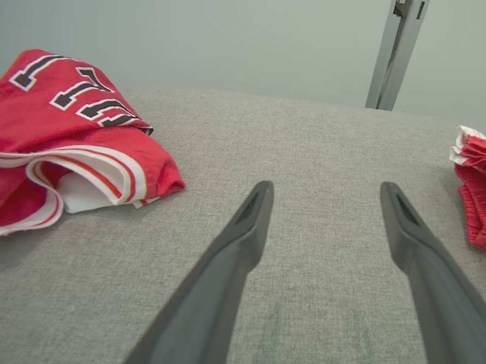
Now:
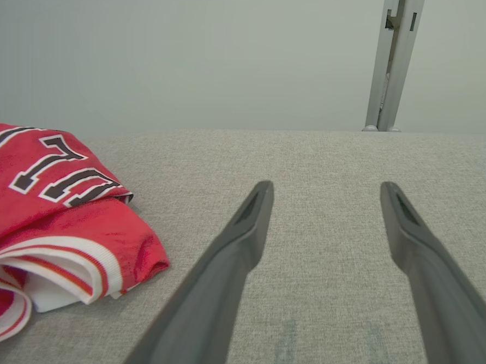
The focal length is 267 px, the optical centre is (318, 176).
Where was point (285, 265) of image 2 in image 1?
[284, 198]
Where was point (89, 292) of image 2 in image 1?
[118, 195]
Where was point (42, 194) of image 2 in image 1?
[79, 112]
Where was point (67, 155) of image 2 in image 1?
[98, 86]
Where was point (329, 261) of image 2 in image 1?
[322, 198]
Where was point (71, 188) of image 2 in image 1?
[103, 111]
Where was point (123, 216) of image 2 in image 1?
[146, 142]
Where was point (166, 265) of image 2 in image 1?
[181, 187]
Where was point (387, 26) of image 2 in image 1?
[395, 12]
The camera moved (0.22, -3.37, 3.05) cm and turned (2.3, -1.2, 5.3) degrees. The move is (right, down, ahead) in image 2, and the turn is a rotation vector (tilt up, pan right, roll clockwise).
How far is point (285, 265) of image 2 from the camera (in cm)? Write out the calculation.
Match in image 1: (284, 198)
Lens distortion: small
Corrected for the turn = (284, 198) rotated by (-2.3, 1.2, -5.3) degrees = (292, 212)
Shift in y = 212 - 265 = -53 px
Pixels from centre = 212 - 176 = 36 px
Depth = (focal length * move down - pixels from centre * move ahead) / shift = (267 * (-3.37) - 36 * 3.05) / (-53) = (-899.79 - 109.8) / (-53) = -1009.59 / (-53) = 19.0 cm
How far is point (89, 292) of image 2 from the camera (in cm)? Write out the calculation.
Match in image 1: (118, 195)
Lens distortion: too large to triangulate
Depth: about 14.4 cm
